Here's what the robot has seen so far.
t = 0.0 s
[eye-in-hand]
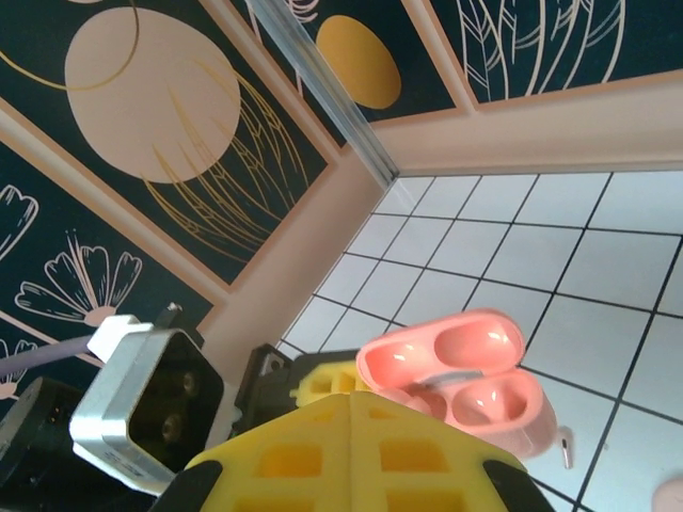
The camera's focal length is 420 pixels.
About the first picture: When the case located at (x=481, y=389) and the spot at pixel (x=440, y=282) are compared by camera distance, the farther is the spot at pixel (x=440, y=282).
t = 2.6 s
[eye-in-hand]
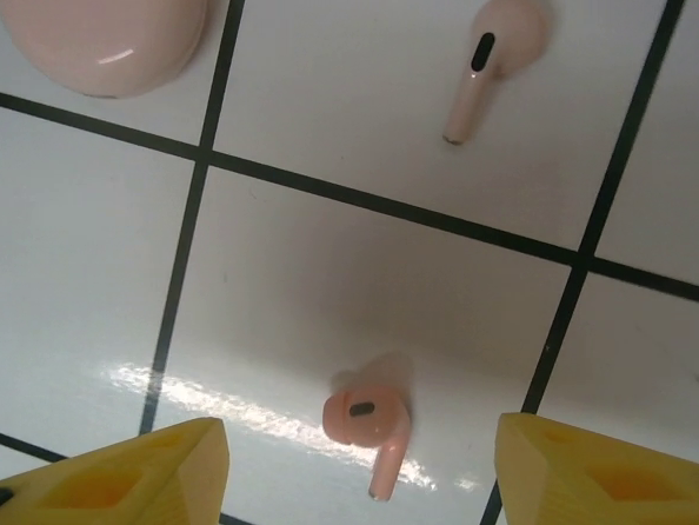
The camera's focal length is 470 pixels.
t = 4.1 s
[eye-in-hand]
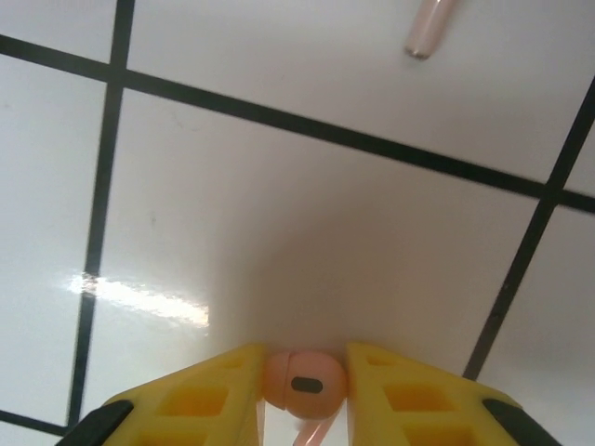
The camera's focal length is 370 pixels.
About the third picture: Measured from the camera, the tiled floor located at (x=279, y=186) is 84 millimetres away.
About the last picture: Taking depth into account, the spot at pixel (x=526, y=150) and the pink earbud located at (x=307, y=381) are 70 millimetres apart.
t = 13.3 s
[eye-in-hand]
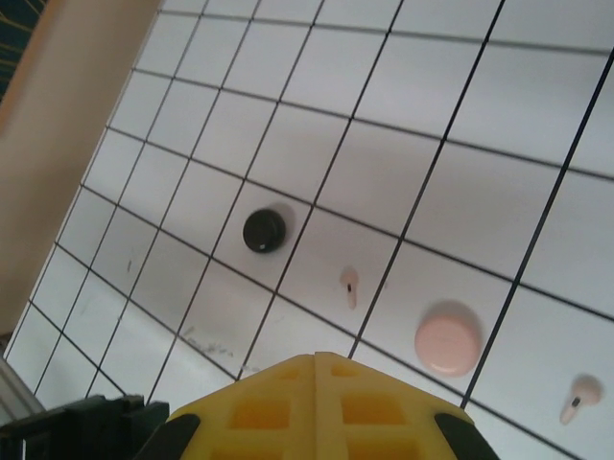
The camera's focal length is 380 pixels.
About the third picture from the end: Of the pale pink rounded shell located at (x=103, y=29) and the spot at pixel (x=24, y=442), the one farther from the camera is the spot at pixel (x=24, y=442).
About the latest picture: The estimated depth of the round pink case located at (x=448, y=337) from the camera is 295 millimetres.
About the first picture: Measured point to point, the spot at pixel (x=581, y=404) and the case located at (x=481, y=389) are 333 millimetres apart.
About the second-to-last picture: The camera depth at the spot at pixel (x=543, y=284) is 86 millimetres.
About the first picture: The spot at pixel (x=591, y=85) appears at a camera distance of 514 millimetres.
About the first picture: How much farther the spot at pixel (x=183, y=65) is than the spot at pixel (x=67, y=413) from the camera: 463 millimetres.
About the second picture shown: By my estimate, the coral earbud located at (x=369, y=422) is 111 millimetres from the camera.
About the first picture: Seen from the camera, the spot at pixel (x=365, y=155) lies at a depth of 883 millimetres.
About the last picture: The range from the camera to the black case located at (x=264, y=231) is 398 millimetres.
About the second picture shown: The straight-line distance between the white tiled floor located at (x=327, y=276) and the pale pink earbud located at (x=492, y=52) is 64 millimetres.
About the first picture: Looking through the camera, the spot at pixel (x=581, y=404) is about 401 millimetres away.
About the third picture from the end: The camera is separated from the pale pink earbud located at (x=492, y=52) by 99 millimetres.
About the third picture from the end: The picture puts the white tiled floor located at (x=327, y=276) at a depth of 122 millimetres.
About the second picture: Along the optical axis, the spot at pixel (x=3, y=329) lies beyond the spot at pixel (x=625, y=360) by 24 millimetres.
